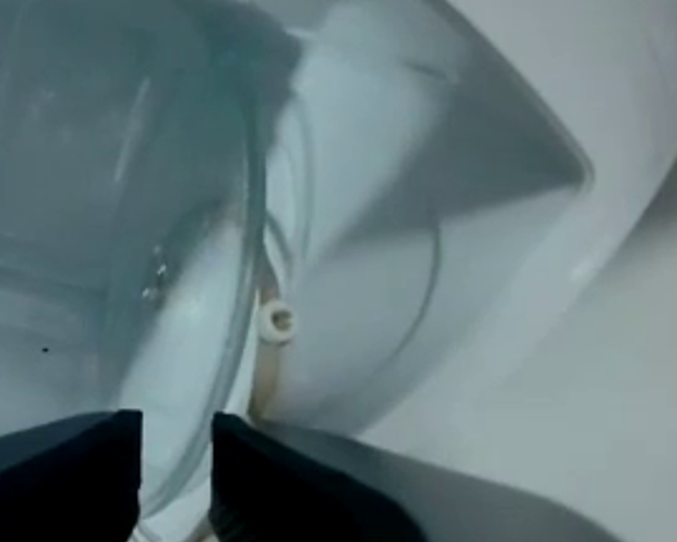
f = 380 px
Depth of the point at 66,239 from the viewer?
Answer:
Around 26.9 centimetres.
i need the depth for the point at 470,304
Answer:
Around 9.0 centimetres.
what depth is the point at 164,31 at
Answer:
Around 20.1 centimetres.
Distance from camera to the point at 164,51 minus distance to the point at 445,357: what is it?
Answer:
Around 11.4 centimetres.
ok so the point at 86,307 and the point at 99,116, which one is further away from the camera in this shot
Answer:
The point at 86,307.
